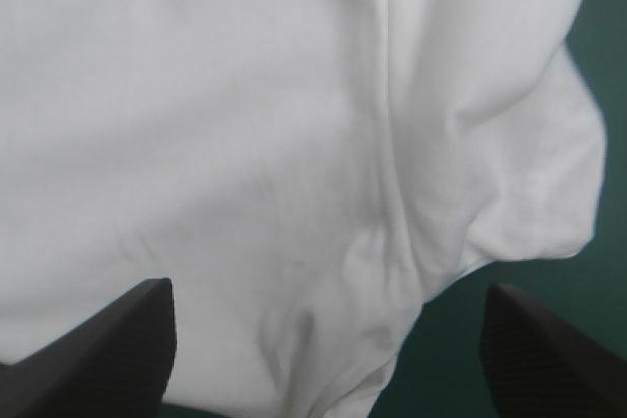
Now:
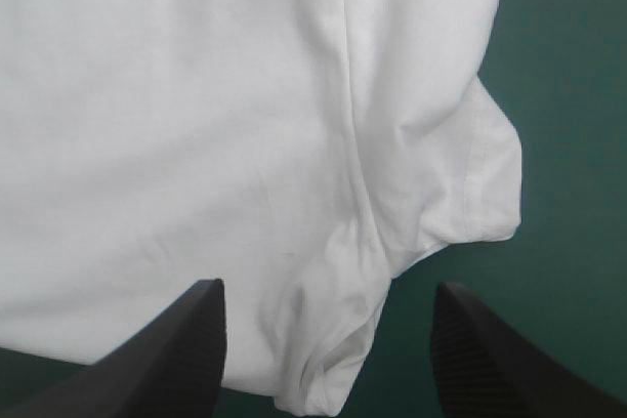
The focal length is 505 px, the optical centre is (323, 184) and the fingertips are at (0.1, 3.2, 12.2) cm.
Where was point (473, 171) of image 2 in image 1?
[538, 169]
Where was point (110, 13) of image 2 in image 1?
out of view
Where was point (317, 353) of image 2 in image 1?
[328, 394]
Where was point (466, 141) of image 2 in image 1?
[534, 130]
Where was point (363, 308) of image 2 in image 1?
[387, 341]
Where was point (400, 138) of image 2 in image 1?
[452, 128]
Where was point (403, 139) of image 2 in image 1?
[456, 129]
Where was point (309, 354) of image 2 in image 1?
[319, 395]
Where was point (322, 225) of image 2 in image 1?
[340, 230]
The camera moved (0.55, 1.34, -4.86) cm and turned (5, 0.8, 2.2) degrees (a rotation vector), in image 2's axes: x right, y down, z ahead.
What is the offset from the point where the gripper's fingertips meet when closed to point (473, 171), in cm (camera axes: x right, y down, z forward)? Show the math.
In image 1: (538, 169)
Lens distortion: small
With the camera's turn undone = (538, 169) rotated by (-5, -0.8, -2.2) degrees = (530, 205)
Disparity in x = 530 - 473 = 57 px
Pixels from centre = 530 - 323 = 207 px
Depth = (focal length * move right - pixels from centre * move ahead) / disparity = (505 * 0.55 - 207 * (-4.86)) / 57 = (277.75 - (-1006.02)) / 57 = 1283.77 / 57 = 22.5 cm
Right of the camera = (x - centre x) * depth / focal length = (473 - 323) * 22.5 / 505 = 6.7 cm
Down from the camera = (y - centre y) * depth / focal length = (171 - 184) * 22.5 / 505 = -0.6 cm
From the fingertips = (right, down, depth) - fingertips = (6.7, -0.6, 22.5) - (0.1, 3.2, 12.2) = (6.6, -3.8, 10.3) cm
Between the fingers? no
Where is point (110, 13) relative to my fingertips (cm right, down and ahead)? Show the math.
In image 1: out of view, so can't triangulate
Depth ~ 23.6 cm
Right of the camera = (x - centre x) * depth / focal length = (110 - 323) * 23.6 / 505 = -10.0 cm
Down from the camera = (y - centre y) * depth / focal length = (13 - 184) * 23.6 / 505 = -8.0 cm
From the fingertips = (right, down, depth) - fingertips = (-10.0, -8.0, 23.6) - (0.1, 3.2, 12.2) = (-10.1, -11.2, 11.4) cm
Between the fingers? no
